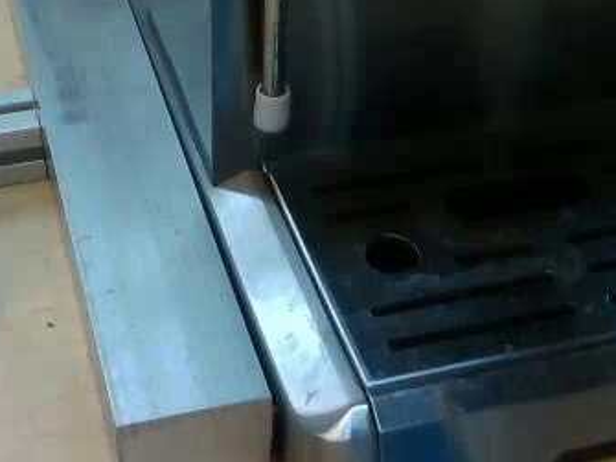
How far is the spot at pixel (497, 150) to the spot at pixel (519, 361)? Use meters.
0.102 meters.
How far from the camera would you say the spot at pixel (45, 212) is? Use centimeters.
47.2 centimeters.
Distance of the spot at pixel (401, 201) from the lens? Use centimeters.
40.3 centimeters.
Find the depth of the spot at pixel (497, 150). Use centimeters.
42.6 centimeters.
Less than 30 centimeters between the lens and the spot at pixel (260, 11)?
No.
